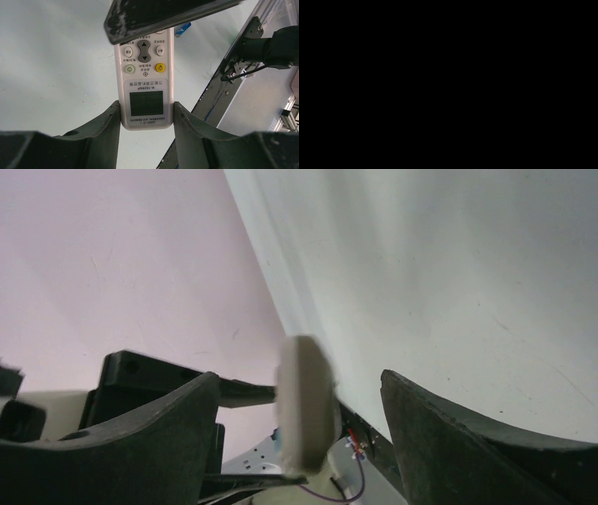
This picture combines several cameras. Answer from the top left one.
* **the remote control @ (146,66) depth estimate (centimetres):** 12.4
* **point (169,13) camera distance (centimetres):** 8.0
* **point (247,79) depth value (centimetres):** 48.6
